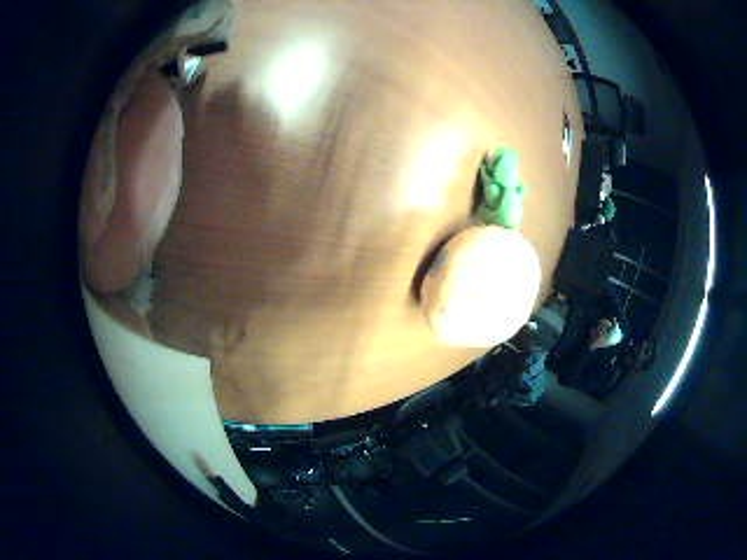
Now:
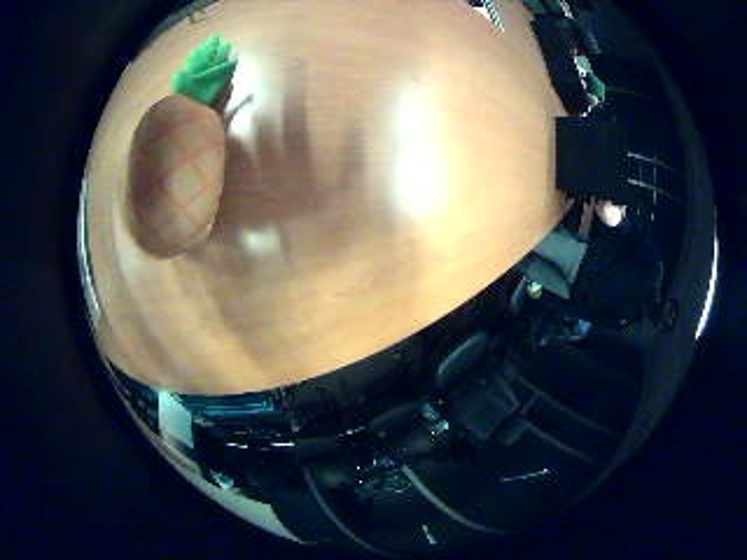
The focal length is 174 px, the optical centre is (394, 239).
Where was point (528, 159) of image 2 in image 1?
[543, 266]
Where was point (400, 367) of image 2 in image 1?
hidden
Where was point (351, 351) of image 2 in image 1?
[423, 383]
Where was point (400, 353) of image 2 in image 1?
hidden
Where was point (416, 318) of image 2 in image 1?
[459, 363]
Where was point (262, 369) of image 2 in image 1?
[366, 400]
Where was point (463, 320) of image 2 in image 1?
hidden
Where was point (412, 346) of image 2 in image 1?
hidden
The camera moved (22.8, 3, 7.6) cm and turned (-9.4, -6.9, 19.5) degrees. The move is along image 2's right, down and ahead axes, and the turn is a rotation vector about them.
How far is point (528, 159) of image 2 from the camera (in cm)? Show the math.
In image 1: (543, 266)
Lens distortion: too large to triangulate
Depth by eye ~ 33.0 cm
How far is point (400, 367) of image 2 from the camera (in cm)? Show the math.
In image 1: hidden, so can't triangulate
Depth by eye ~ 150.4 cm
